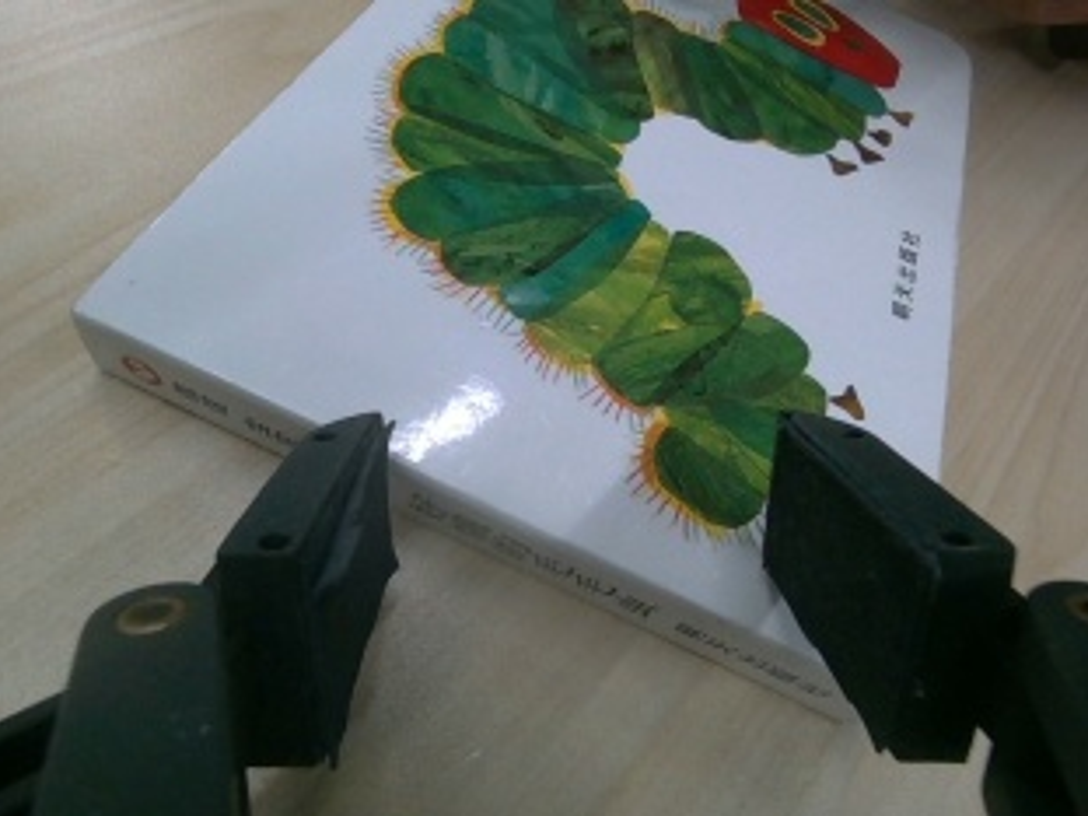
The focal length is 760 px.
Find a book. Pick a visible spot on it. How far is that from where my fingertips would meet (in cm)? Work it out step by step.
Where the fingertips would meet: pixel (576, 464), depth ≈ 11.2 cm
Book: pixel (564, 236), depth ≈ 11.8 cm
Ahead = object depth - fingertip depth = 11.8 - 11.2 = 0.6 cm
Right of the fingertips ≈ -0.1 cm
Down from the fingertips ≈ -3.5 cm
Straight-line distance = √(ahead² + right² + down²) = √(0.6² + (-0.1)² + (-3.5)²) = 3.6 cm
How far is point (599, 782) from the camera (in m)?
0.10
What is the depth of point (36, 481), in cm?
10.7
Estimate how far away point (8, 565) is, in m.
0.10
